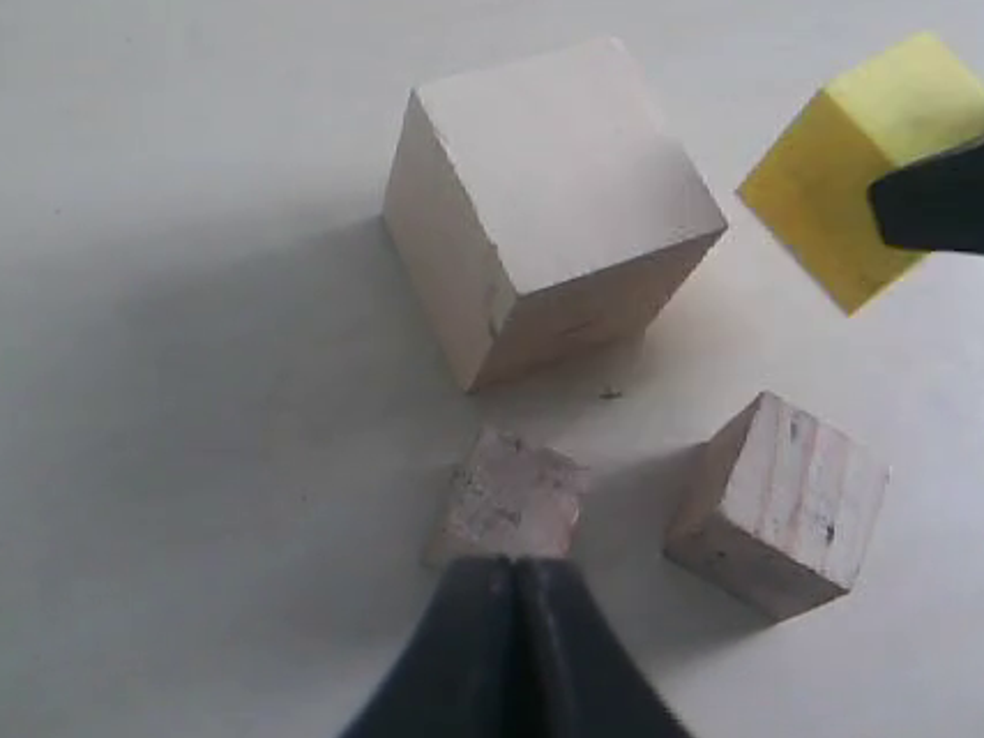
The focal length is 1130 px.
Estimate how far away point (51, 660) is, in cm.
33.9
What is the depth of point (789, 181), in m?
0.361
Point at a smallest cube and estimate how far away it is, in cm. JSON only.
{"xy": [775, 520], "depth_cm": 35.9}
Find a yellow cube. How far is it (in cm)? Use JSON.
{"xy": [913, 102], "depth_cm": 33.8}
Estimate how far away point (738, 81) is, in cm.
50.3
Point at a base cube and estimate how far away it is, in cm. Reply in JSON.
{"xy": [549, 213], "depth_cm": 35.3}
